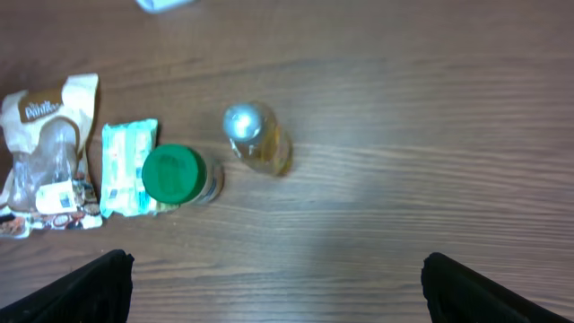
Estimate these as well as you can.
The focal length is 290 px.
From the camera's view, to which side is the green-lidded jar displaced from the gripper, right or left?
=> left
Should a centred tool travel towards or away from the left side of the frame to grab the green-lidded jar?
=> towards
